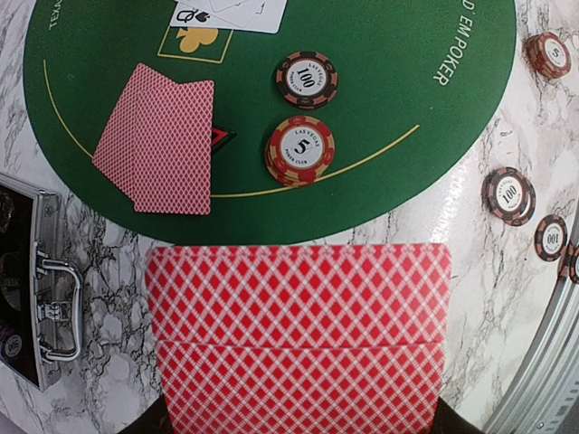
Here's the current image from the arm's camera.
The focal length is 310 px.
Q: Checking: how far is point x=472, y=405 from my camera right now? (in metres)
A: About 0.213 m
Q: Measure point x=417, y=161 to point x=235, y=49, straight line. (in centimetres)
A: About 15.0 cm
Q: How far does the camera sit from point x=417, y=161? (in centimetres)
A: About 19.3 cm
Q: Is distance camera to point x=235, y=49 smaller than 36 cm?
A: Yes
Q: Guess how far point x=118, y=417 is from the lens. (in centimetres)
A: About 23.7 cm
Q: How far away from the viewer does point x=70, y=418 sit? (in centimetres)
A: About 24.5 cm
